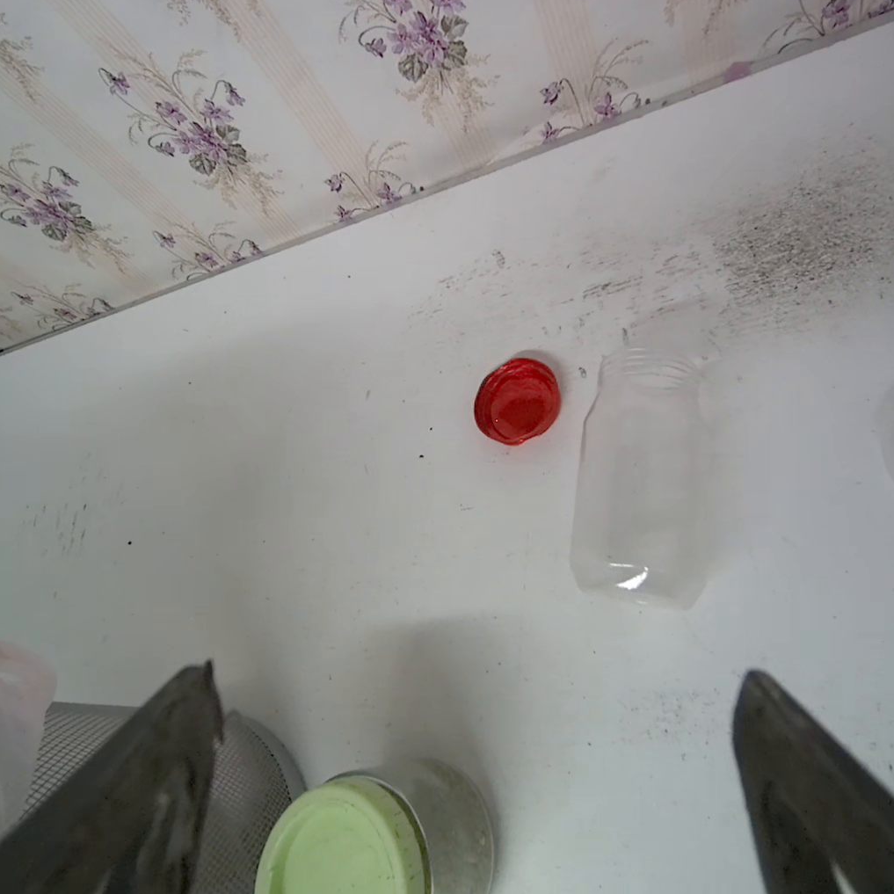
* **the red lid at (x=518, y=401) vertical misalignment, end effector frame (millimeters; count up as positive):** -131
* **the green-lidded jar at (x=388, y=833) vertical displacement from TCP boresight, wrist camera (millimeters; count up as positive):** -203
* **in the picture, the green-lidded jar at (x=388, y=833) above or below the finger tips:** below
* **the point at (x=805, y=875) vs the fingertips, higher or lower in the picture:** lower
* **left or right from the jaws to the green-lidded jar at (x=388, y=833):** left
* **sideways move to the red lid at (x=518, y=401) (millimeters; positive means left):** -34
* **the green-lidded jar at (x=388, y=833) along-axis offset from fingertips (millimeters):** 86
